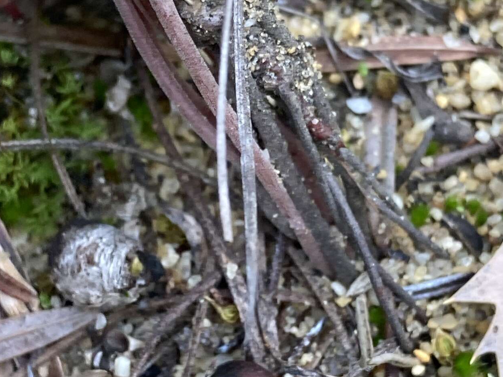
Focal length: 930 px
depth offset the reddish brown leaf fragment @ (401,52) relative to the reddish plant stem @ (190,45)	31 mm
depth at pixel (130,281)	125 mm
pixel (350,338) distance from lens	126 mm
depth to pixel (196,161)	134 mm
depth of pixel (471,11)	137 mm
